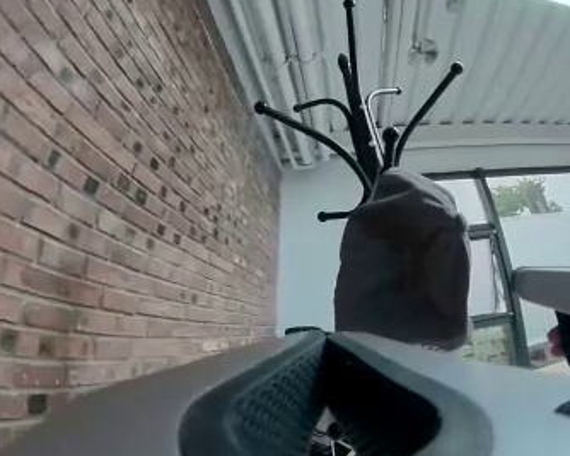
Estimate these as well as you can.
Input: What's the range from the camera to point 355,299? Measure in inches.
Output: 8.8in
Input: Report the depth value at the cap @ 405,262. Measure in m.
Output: 0.202m
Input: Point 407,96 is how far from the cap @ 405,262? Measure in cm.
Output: 226.9cm
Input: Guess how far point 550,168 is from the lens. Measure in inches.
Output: 77.4in
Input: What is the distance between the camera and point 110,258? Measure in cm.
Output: 59.8cm
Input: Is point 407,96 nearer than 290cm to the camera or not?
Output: yes
